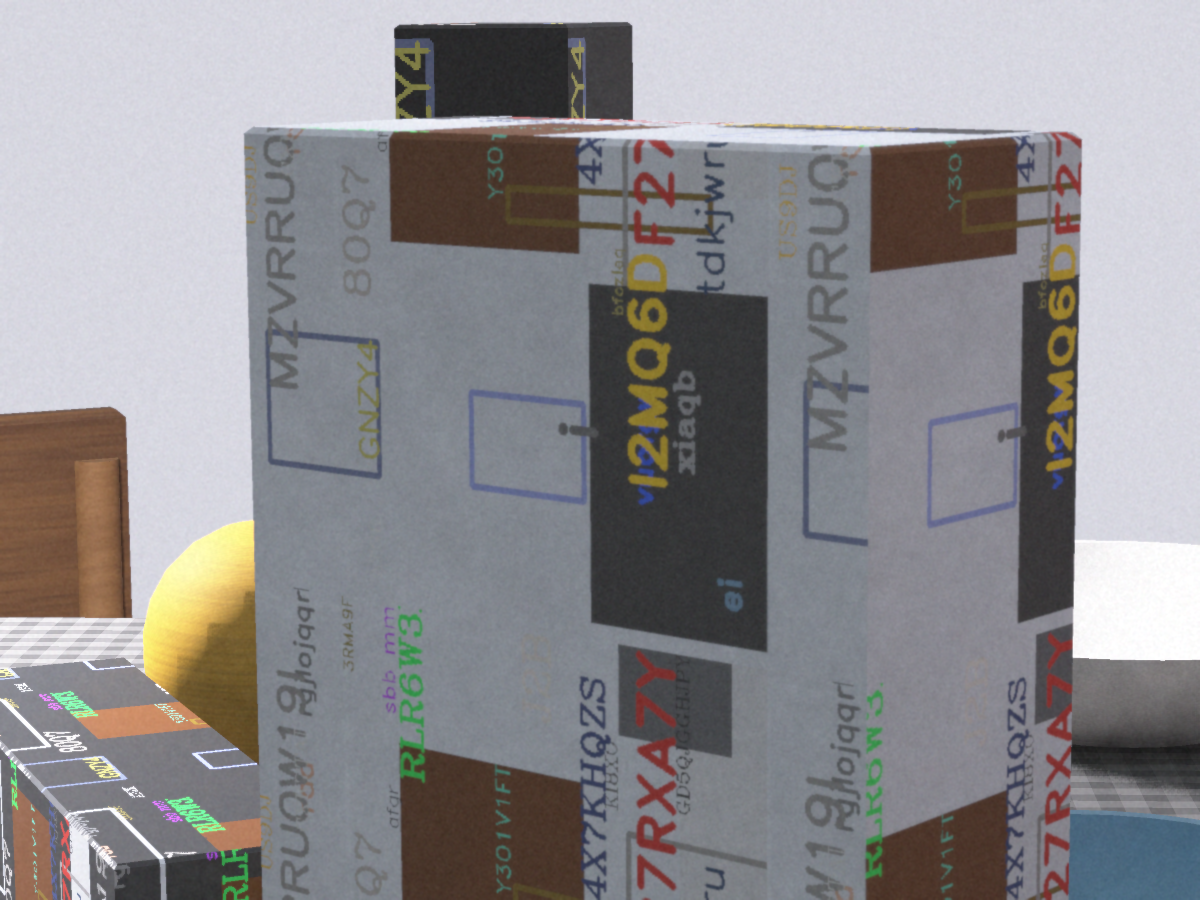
Please tell me the depth of pixel [481, 639] as seen from the camera. [centimetres] Answer in a sentence.
Its depth is about 34 centimeters.
Find the depth of pixel [772, 474]. [centimetres] Answer in a sentence.
I'd say 31 centimeters.
What's the distance from my viewpoint to pixel [388, 202], in centimetres? Tell me briefly.
About 34 centimeters.
Compute the depth of pixel [298, 741] in camera coordinates. [centimetres] Tell me briefly.
36 centimeters, roughly.
What depth would a depth sensor at the camera report for pixel [967, 735], in centimetres? Answer in a sentence.
The camera is 32 centimeters from pixel [967, 735].
Which one is farther, camera-wise: pixel [1175, 780] or pixel [339, 230]? Answer in a sentence.
Pixel [1175, 780] is the more distant one.
